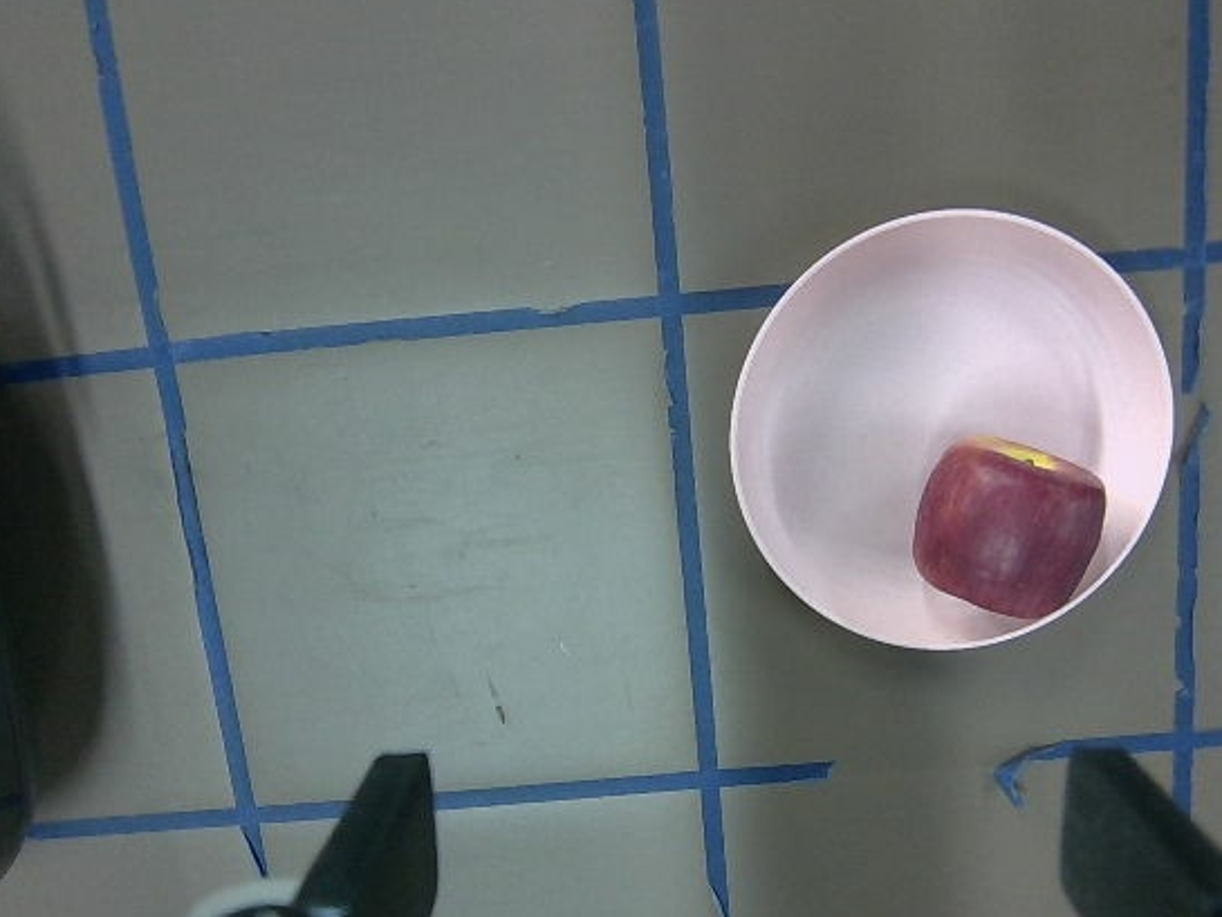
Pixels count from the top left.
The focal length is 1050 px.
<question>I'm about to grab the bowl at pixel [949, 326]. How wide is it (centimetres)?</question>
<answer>19.5 centimetres</answer>
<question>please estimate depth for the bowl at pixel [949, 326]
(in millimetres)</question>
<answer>476 millimetres</answer>
